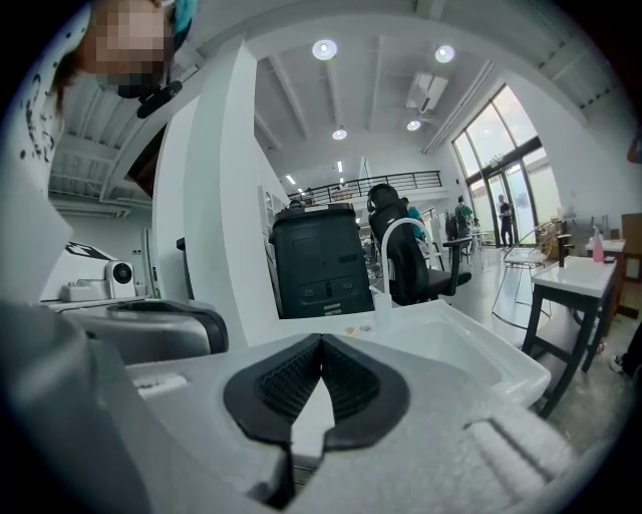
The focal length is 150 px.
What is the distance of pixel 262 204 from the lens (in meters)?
2.005

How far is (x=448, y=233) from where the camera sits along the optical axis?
173.32 inches

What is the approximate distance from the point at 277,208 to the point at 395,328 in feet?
8.261

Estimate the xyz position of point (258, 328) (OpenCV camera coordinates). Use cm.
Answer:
(-23.5, 26.0, 49.3)

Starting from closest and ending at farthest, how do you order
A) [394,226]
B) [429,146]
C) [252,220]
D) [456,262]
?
[394,226] → [252,220] → [456,262] → [429,146]

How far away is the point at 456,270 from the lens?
73.7 centimetres

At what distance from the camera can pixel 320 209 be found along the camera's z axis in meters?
0.777

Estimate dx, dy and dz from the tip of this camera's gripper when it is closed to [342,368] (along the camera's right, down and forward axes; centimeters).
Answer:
(1.9, 1.4, -2.9)

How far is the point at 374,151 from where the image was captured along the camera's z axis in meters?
5.074

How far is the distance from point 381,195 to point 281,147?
20.287ft

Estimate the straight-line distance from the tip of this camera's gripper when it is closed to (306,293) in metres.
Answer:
0.747

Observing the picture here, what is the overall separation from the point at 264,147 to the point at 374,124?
4.303 m

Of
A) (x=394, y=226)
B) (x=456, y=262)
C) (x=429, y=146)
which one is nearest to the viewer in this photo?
(x=394, y=226)

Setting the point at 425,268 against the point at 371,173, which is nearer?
the point at 425,268

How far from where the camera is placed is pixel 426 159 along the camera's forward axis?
15.840 feet

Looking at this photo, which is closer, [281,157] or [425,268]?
[425,268]

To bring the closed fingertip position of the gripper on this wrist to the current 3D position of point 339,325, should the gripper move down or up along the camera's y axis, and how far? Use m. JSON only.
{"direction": "down", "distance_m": 0.198}

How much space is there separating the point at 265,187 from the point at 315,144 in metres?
4.475

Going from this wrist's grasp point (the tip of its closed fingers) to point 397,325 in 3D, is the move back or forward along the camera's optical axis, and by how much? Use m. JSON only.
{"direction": "forward", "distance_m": 0.341}

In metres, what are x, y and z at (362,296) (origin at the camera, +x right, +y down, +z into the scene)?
(0.238, 0.240, 0.881)

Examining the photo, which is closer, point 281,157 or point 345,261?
point 345,261

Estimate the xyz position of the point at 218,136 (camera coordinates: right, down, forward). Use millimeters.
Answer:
(-376, -433, 388)

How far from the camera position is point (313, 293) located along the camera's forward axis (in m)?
0.835

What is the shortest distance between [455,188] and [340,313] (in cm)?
650.0

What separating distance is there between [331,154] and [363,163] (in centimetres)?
132.1

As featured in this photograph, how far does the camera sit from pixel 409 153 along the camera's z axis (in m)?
4.882

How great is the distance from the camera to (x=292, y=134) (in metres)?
4.648
